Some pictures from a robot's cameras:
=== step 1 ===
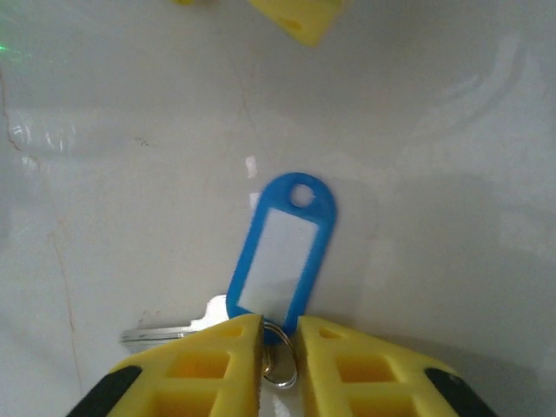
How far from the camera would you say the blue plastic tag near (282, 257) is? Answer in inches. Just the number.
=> 3.8
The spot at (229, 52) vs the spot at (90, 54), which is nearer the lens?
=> spot at (229, 52)
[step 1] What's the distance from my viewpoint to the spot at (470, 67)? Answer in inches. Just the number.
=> 3.1
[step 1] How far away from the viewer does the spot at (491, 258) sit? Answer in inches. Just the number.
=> 3.0
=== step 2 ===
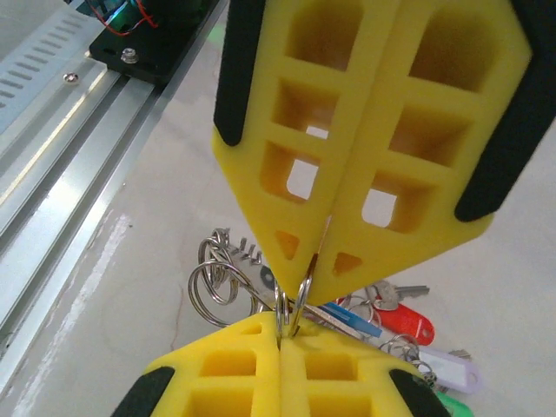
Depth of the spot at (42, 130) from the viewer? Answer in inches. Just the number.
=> 9.7
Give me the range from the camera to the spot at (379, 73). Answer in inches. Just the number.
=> 2.1
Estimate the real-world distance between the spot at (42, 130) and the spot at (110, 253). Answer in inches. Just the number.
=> 4.4
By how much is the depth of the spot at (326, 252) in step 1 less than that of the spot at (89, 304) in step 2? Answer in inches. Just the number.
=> 4.2
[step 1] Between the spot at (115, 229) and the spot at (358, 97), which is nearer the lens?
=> spot at (358, 97)
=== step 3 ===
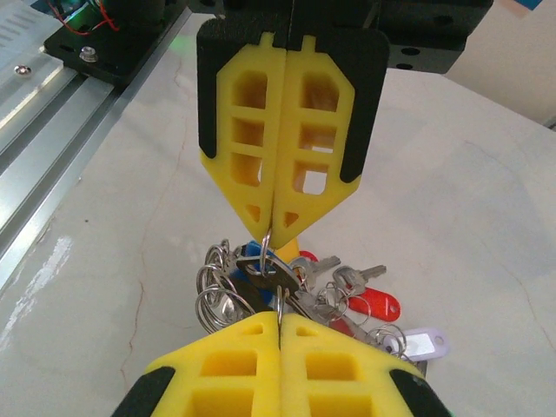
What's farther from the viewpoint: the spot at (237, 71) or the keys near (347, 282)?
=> keys near (347, 282)
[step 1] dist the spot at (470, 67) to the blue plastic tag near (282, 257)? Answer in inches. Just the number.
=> 2.6
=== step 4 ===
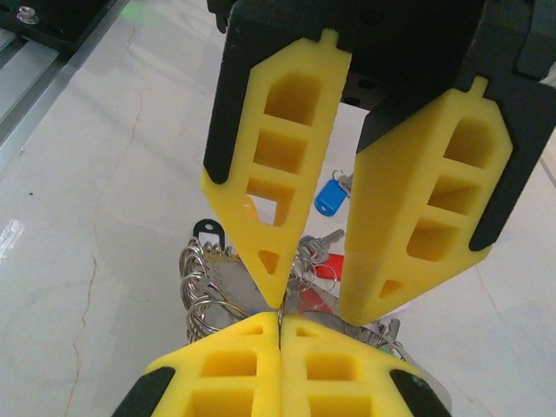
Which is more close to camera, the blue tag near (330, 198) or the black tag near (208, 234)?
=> black tag
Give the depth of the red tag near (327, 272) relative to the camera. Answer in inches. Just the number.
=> 10.2
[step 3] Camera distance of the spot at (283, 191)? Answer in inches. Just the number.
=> 4.1
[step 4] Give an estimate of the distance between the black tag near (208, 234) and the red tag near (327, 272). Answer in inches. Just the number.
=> 3.7
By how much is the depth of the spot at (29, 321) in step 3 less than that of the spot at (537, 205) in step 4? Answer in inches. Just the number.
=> 13.4
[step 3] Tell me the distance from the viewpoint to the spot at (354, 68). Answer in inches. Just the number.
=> 3.4
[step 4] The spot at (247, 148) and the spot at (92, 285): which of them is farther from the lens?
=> spot at (92, 285)
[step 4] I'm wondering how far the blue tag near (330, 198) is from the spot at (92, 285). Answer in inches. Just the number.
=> 7.8
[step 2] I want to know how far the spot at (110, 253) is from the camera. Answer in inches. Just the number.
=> 8.4
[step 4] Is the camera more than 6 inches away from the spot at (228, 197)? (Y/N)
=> N
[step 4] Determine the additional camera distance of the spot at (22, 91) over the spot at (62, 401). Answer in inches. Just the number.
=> 3.1
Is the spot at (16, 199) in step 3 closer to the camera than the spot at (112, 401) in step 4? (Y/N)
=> N
